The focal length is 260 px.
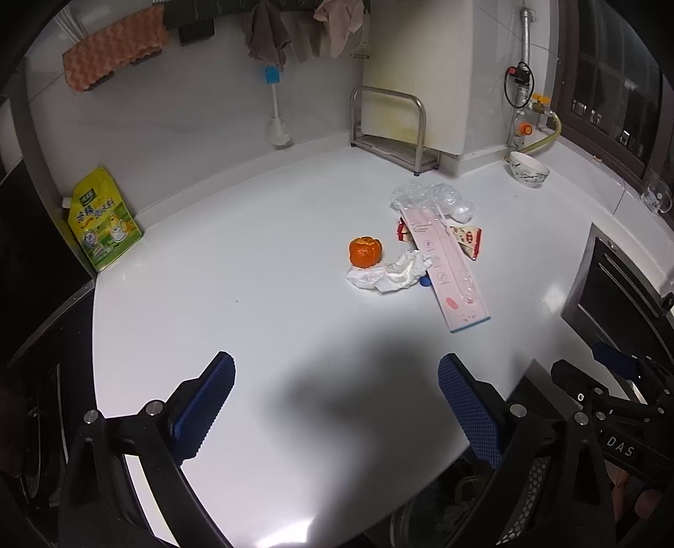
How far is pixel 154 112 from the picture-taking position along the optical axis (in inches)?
11.59

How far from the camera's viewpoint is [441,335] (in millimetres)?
257

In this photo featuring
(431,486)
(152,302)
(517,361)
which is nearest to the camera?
(431,486)

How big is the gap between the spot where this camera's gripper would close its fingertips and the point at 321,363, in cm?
12.2

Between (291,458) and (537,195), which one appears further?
(537,195)

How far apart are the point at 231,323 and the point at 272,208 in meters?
0.225

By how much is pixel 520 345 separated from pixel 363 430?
7.93 inches

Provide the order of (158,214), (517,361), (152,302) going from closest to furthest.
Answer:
(517,361), (152,302), (158,214)

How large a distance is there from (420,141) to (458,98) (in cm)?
12.0

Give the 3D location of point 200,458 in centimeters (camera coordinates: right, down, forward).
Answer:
(-12.9, 16.6, 17.7)

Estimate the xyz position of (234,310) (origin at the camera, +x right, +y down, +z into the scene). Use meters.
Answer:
(-0.121, 0.033, 0.286)

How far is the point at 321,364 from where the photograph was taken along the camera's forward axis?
0.243m

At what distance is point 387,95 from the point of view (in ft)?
1.402

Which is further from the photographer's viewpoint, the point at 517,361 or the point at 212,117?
the point at 212,117

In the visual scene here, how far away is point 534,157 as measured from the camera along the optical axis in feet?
1.702

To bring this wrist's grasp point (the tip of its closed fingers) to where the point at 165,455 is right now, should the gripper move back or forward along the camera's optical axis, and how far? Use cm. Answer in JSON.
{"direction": "back", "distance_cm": 8.7}

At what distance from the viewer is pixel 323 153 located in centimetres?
56.4

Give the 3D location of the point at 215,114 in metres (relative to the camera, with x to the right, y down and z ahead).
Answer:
(-0.230, -0.318, 0.372)

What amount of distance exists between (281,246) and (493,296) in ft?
0.958

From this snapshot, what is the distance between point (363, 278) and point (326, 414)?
0.157m

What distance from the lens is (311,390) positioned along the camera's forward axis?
0.226 metres

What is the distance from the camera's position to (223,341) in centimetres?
26.0

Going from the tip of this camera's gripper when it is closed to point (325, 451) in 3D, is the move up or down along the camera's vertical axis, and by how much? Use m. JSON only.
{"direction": "down", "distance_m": 0.111}

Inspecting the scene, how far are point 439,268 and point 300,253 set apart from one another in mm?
179

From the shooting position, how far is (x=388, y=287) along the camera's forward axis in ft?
0.919

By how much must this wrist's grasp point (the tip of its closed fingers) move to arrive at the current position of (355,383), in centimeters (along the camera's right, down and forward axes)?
(1.7, 6.0, 9.9)

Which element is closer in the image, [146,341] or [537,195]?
[146,341]
